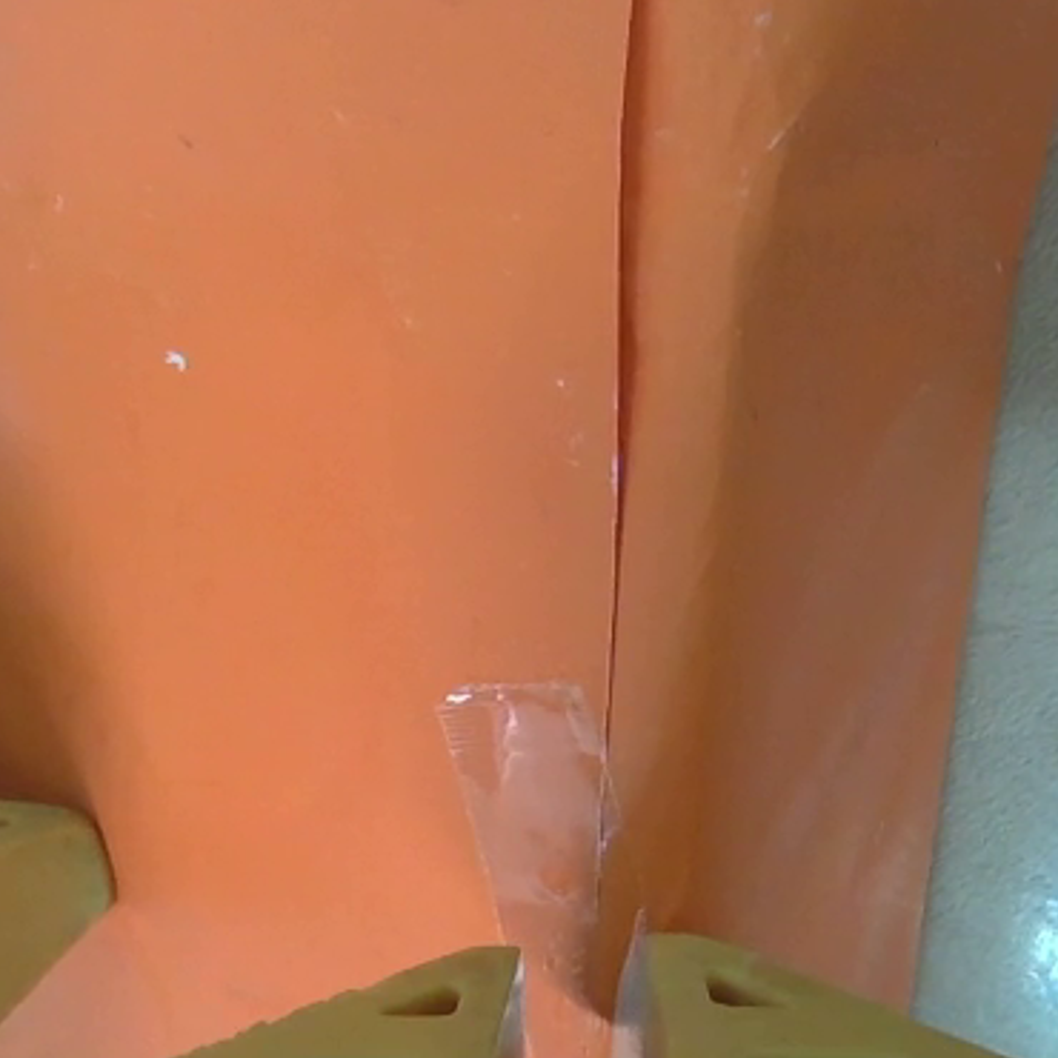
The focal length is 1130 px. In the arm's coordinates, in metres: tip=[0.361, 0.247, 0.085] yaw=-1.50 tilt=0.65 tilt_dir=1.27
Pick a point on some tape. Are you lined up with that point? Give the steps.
Tape: pixel (524, 816)
Where the gripper would land if it went straight down: (608, 976)
Gap right in the picture ≈ -0.009 m
Gap up in the picture ≈ 0.013 m
Picture right, in the arm's axes = (cos(yaw), sin(yaw)) = (cos(-1.50), sin(-1.50)) = (0.071, -0.997)
Picture up, in the arm's axes = (-sin(yaw), cos(yaw)) = (0.997, 0.071)
Move = gap right * picture right + gap up * picture up = -0.009 * (0.071, -0.997) + 0.013 * (0.997, 0.071) = (0.012, 0.010) m
Goal = tip + move = (0.361, 0.247) + (0.012, 0.010) = (0.373, 0.257) m
Length of the move = sqrt(0.012^2 + 0.010^2) = 0.016 m
Lined up (within 0.02 m)? 0.016 < 0.02, so yes
